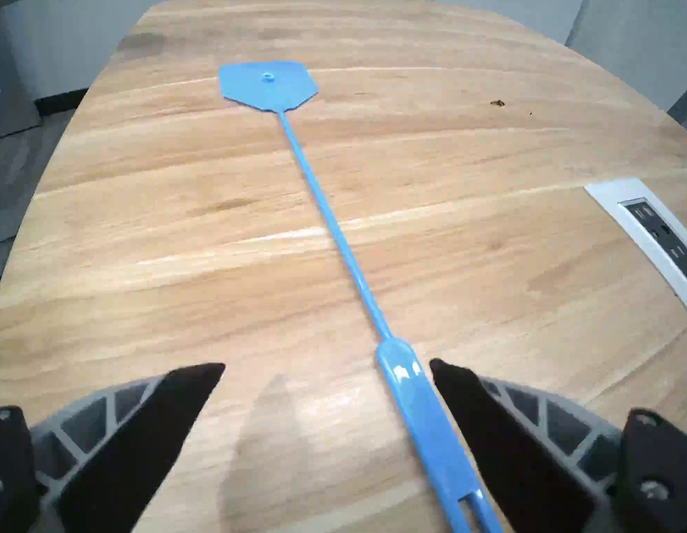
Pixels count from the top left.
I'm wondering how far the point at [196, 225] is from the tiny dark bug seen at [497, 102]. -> Just about 15.8 in.
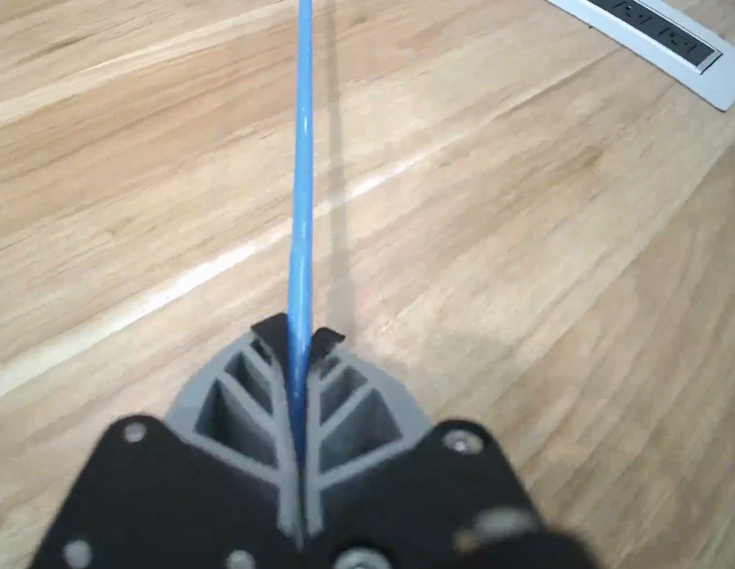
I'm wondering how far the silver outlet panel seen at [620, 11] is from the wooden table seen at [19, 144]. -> Just about 17.3 in.
